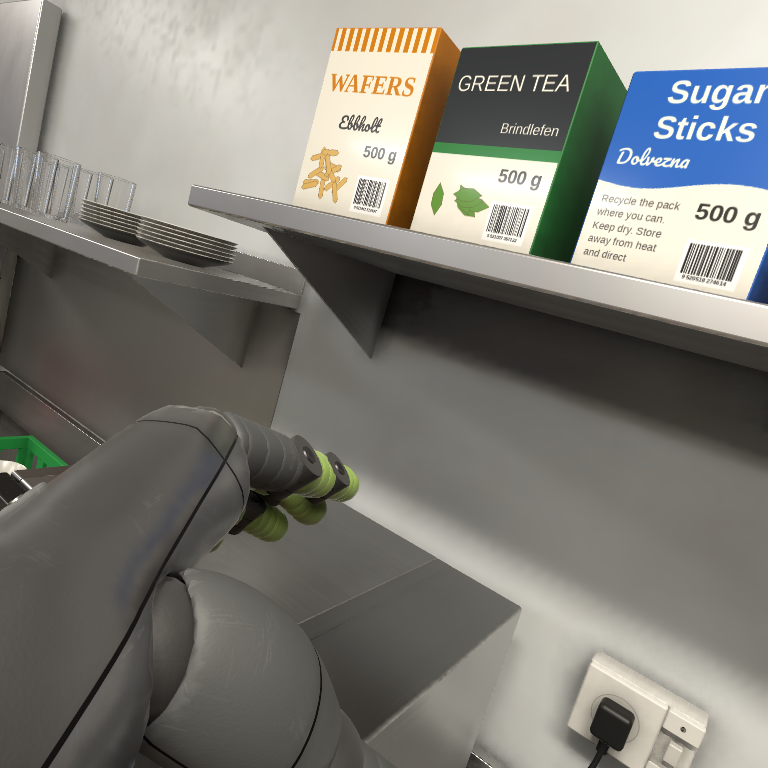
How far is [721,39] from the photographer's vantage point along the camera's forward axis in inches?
24.10

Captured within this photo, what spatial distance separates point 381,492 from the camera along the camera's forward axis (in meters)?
0.844

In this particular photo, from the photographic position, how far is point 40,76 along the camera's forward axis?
1434 millimetres

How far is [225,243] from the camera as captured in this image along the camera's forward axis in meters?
0.859

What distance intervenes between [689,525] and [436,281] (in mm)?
406

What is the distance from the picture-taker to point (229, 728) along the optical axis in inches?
3.46

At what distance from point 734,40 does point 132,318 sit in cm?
113.4

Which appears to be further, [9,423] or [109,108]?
[9,423]

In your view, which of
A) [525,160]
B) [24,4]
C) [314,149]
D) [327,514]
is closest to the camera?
[525,160]

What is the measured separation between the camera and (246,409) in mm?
1011

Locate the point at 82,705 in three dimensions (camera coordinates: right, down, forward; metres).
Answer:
(-0.036, 0.039, 0.067)

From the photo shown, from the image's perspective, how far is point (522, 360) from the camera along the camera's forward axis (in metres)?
0.727

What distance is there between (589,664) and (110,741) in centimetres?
69.2

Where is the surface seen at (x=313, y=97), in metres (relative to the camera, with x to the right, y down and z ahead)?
(-0.119, -0.483, 0.945)

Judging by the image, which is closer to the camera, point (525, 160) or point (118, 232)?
point (525, 160)

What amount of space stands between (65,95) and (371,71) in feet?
3.818

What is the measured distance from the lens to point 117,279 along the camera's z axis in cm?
125.7

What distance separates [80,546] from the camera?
0.267 feet

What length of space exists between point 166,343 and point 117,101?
1.972 ft

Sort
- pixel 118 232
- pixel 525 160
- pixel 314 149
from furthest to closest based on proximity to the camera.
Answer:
pixel 118 232, pixel 314 149, pixel 525 160

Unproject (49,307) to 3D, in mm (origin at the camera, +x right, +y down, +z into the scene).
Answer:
(-852, -195, 1427)

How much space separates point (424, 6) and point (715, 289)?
2.127ft

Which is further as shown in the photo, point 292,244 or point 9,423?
point 9,423
